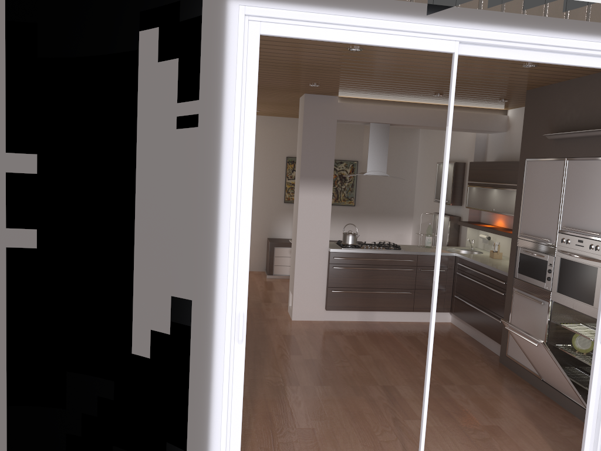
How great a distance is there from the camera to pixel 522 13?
8.97ft

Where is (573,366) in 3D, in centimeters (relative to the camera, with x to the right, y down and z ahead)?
(242, 125, 460)

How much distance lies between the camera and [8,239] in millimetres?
2495

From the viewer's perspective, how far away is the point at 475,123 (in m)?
6.37

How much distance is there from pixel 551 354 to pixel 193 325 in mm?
2756

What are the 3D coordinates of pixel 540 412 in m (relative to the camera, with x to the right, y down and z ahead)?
(1.92, 1.50, 4.17)

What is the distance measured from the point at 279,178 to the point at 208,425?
6570 millimetres

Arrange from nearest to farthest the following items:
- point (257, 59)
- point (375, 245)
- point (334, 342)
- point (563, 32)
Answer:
point (257, 59) → point (563, 32) → point (334, 342) → point (375, 245)

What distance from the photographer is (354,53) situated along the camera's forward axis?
3869 mm

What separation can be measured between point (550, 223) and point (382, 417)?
224 cm

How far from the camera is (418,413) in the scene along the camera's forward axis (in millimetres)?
4040

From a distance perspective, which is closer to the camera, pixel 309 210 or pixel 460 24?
pixel 460 24

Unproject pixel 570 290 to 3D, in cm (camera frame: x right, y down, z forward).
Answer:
(221, 54, 426)

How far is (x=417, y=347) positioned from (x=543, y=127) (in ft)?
8.35

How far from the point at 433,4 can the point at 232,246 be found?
5.27 ft

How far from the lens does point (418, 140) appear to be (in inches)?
367

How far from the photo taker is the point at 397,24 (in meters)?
2.65

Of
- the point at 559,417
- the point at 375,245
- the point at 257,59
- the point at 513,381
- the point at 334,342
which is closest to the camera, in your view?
the point at 257,59

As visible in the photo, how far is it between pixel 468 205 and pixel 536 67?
2910 millimetres

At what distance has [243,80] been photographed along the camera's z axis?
8.50ft

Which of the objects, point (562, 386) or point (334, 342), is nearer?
point (562, 386)

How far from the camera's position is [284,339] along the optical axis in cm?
561

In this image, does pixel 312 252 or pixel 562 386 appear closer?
pixel 562 386
